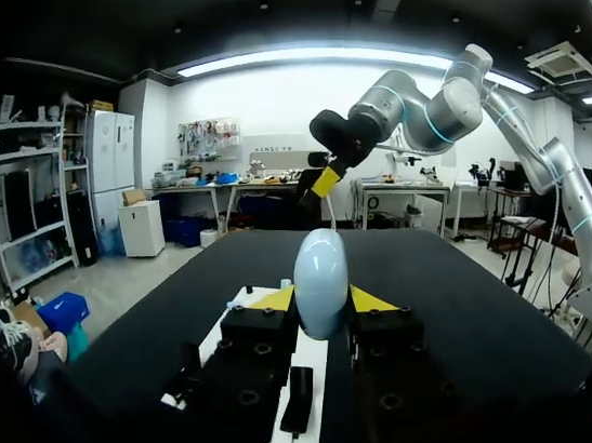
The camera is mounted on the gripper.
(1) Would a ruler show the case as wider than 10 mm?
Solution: yes
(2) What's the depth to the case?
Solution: 91 mm
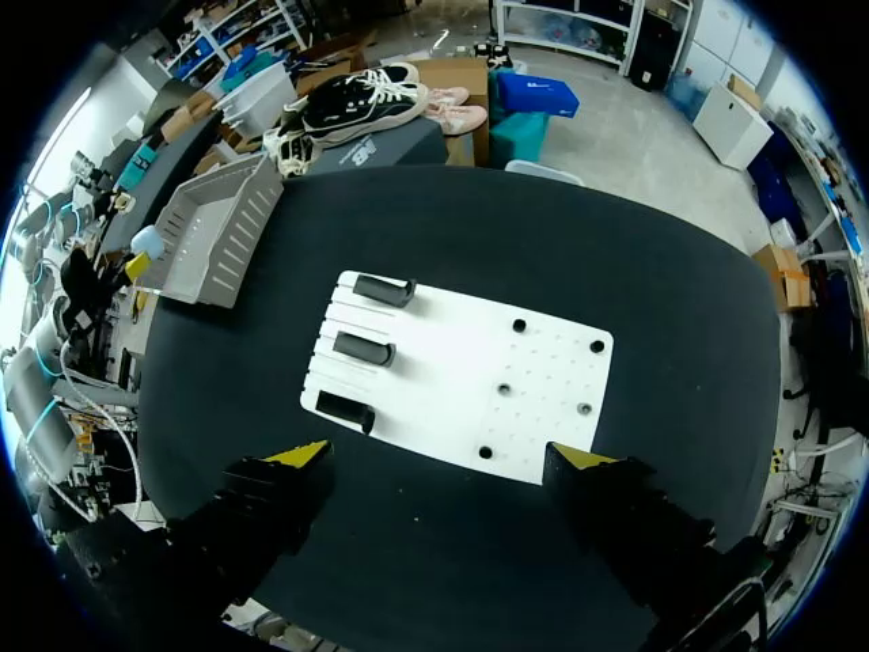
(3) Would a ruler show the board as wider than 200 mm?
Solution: no
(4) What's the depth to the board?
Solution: 264 mm
